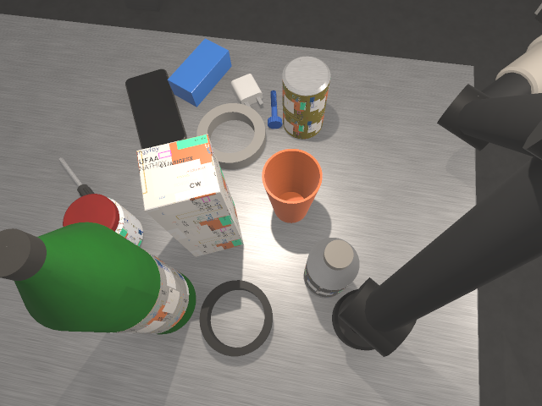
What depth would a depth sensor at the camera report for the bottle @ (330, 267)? 380 millimeters
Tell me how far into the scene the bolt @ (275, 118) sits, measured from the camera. 582 millimeters
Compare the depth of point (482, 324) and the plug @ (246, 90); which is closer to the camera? the plug @ (246, 90)
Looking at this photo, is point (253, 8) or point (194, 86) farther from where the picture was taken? point (253, 8)
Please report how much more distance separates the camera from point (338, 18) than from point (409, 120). 1284 millimeters
